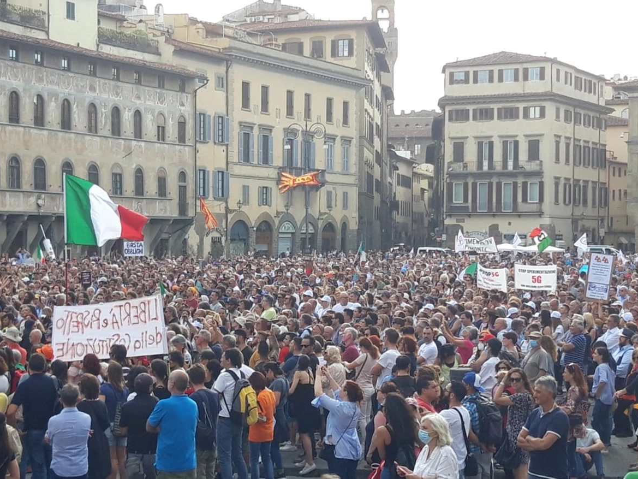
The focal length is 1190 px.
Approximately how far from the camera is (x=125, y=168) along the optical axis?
51.8 m

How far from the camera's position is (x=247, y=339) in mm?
14660

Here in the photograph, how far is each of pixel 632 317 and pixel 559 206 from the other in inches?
2302

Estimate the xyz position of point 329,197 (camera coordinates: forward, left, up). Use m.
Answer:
(66.42, -0.58, 2.35)

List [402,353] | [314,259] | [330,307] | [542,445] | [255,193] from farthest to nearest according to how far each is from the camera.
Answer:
1. [255,193]
2. [314,259]
3. [330,307]
4. [402,353]
5. [542,445]

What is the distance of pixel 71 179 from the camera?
1625cm

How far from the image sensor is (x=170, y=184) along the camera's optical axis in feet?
179

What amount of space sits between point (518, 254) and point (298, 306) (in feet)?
126

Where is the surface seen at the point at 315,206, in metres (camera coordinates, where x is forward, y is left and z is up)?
(64.90, 0.21, 1.79)

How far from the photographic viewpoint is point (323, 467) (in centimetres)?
1295

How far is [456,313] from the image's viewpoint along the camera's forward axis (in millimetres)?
17834

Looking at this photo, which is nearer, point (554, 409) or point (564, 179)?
point (554, 409)

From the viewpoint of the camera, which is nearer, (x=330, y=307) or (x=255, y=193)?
(x=330, y=307)

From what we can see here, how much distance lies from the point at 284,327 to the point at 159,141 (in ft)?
130

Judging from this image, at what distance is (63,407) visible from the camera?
9778 millimetres

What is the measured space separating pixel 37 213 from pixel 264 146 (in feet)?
58.1

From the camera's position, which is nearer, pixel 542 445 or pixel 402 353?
pixel 542 445

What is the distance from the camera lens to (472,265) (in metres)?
29.6

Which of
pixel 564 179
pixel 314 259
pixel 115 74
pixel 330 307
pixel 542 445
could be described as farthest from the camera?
pixel 564 179

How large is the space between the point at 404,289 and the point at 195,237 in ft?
113

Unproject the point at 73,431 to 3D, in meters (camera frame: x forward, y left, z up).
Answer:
(9.25, 1.92, -1.50)

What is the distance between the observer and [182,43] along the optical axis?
54.8 m

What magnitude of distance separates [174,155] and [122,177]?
12.7ft
